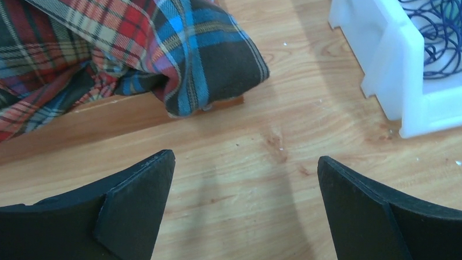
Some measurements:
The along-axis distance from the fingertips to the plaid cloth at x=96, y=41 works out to 4.4 cm.
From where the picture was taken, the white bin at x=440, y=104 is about 16.7 cm away.
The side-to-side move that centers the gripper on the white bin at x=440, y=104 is 13.1 cm to the right.
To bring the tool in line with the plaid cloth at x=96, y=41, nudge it left.
